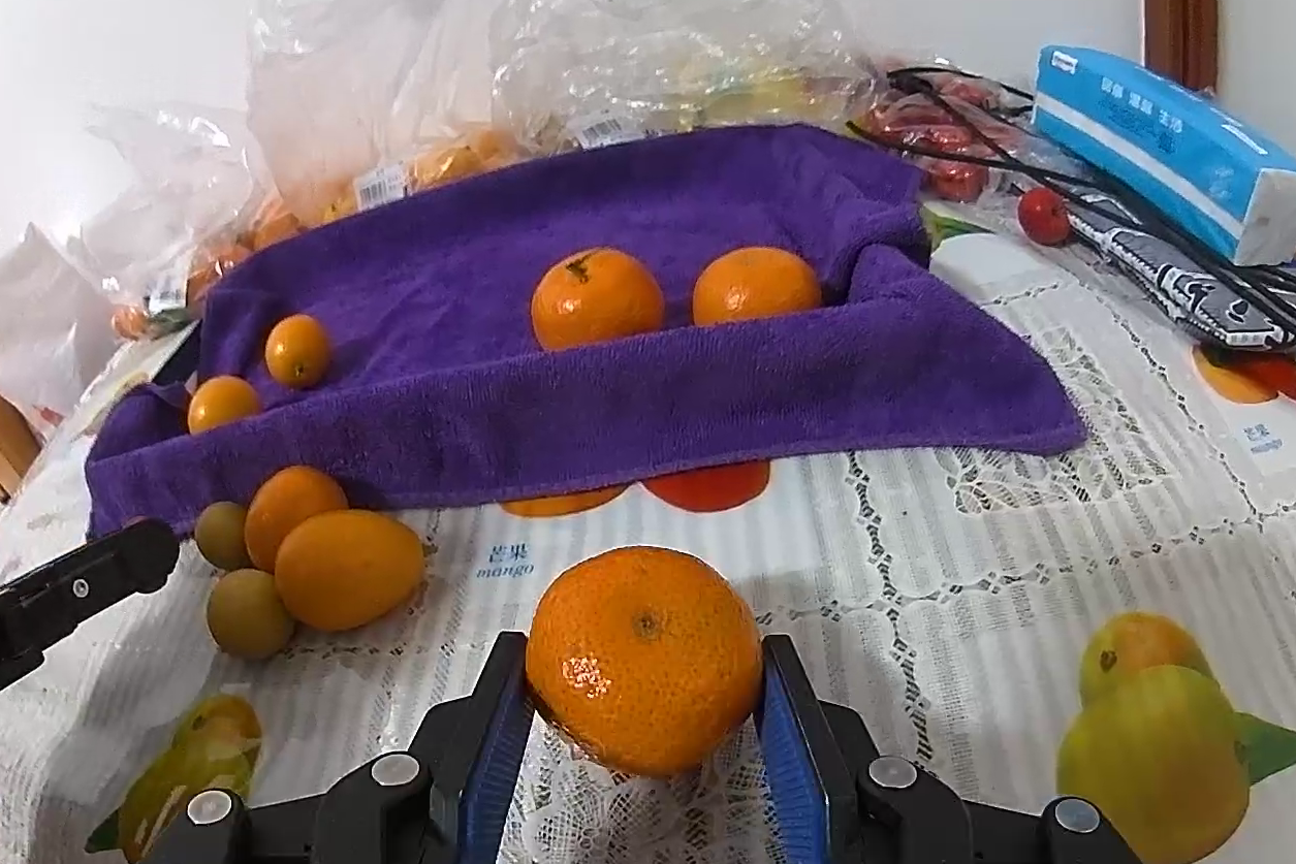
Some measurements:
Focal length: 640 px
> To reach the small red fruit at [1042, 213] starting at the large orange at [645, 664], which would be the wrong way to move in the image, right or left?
left
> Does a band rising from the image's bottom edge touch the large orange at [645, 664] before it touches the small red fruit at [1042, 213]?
yes
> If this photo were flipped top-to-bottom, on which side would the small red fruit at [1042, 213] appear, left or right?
right
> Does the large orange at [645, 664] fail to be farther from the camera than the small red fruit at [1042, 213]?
yes
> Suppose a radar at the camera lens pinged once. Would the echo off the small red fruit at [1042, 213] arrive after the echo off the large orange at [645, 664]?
yes
